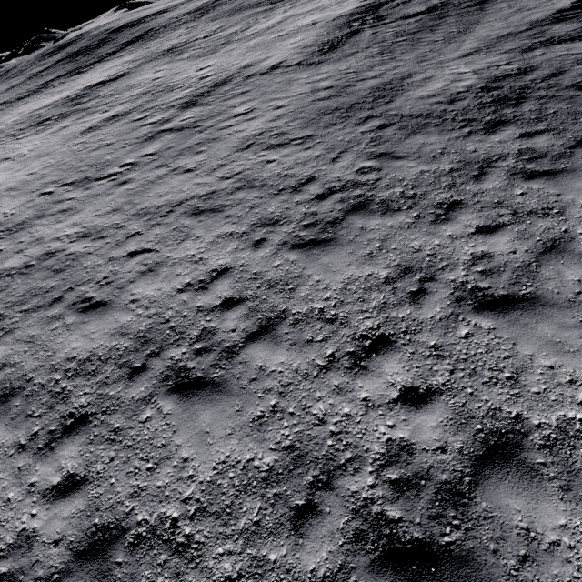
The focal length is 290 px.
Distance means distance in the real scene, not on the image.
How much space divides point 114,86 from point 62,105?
234 inches

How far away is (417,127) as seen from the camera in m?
9.47

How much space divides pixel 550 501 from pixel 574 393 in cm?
152

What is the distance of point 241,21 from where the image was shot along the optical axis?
31953mm

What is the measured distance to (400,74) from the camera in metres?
12.6

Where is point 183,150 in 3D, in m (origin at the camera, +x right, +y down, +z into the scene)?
(-4.84, -6.31, 13.07)

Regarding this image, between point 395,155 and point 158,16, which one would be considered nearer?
point 395,155

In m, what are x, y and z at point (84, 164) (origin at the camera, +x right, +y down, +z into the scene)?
(-10.78, -6.61, 15.16)

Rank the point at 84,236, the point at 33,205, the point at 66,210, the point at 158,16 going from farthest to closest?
the point at 158,16, the point at 33,205, the point at 66,210, the point at 84,236

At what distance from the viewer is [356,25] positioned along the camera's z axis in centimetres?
1872

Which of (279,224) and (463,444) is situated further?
(279,224)

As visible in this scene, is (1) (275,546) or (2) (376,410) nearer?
(1) (275,546)

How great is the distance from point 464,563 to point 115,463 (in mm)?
5203

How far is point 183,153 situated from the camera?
1286cm

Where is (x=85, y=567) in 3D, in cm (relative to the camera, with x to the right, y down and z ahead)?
(-290, 390, 410)

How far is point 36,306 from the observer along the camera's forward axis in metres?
8.00

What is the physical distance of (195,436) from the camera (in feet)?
16.1

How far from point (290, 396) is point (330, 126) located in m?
10.1

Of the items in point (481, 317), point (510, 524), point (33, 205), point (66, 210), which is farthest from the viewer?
point (33, 205)

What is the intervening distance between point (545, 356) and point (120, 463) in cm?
704

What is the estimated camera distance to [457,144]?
8.42 meters

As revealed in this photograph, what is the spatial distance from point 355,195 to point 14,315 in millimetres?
9893

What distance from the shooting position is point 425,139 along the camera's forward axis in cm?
895
